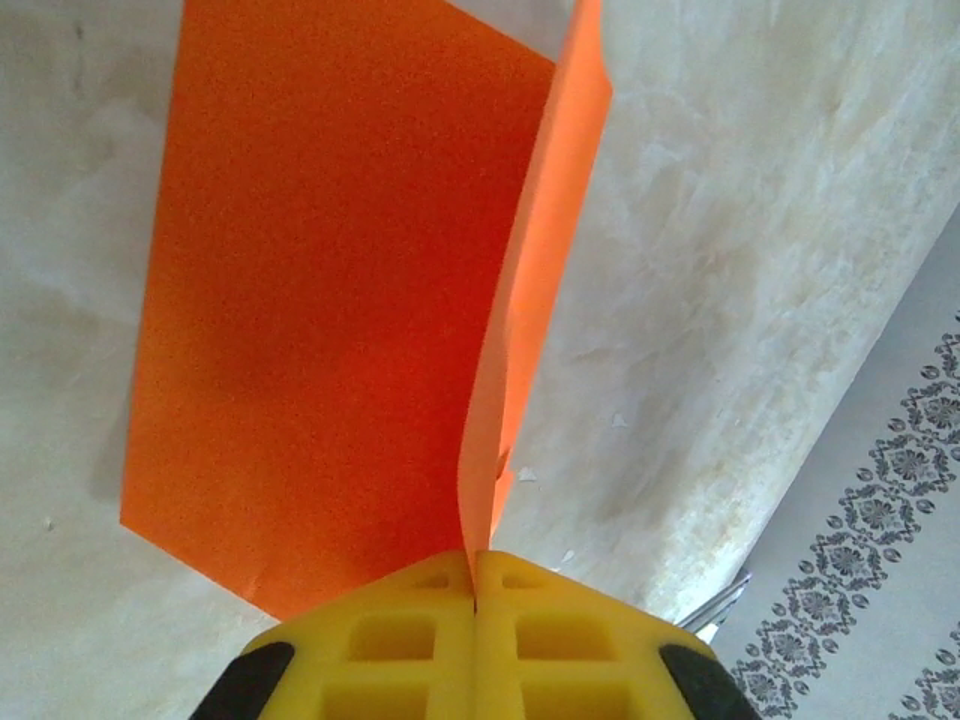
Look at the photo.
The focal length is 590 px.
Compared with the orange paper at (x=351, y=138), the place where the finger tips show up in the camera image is lower.
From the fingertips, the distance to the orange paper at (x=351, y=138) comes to 7.2cm.
